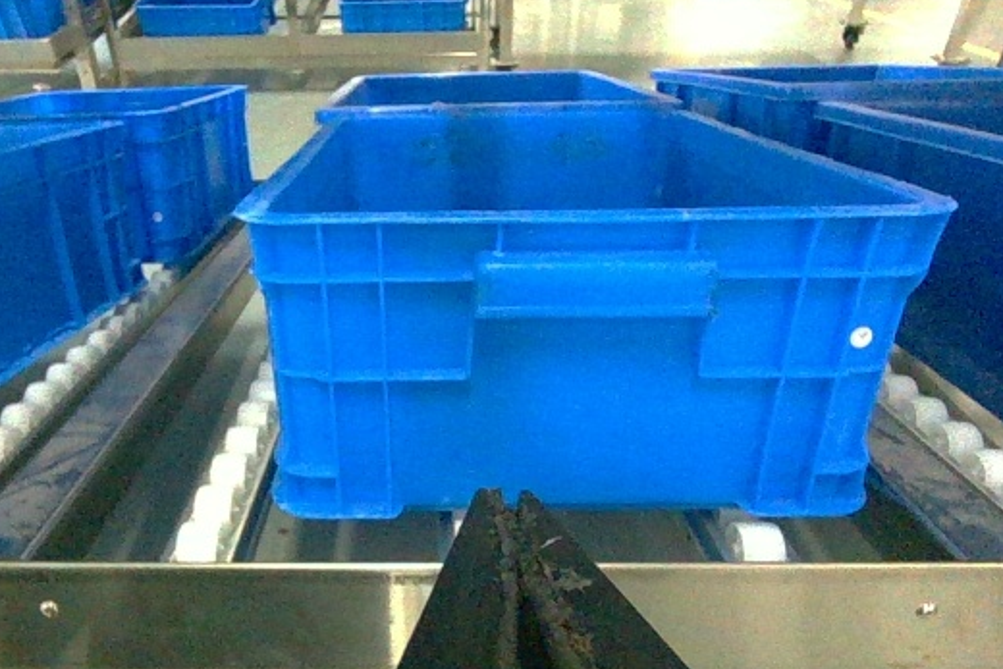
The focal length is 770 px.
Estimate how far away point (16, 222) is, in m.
0.582
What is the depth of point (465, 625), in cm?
8.0
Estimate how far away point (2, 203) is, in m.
0.566
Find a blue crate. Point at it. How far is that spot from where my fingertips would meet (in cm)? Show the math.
Where the fingertips would meet: pixel (469, 568), depth ≈ 10.1 cm
Blue crate: pixel (558, 303), depth ≈ 33.5 cm
Forward = object depth - fingertip depth = 33.5 - 10.1 = 23.4 cm
Right of the fingertips ≈ 5.9 cm
Down from the fingertips ≈ -6.2 cm
Distance = √(forward² + right² + down²) = √(23.4² + 5.9² + (-6.2)²) = 24.9 cm
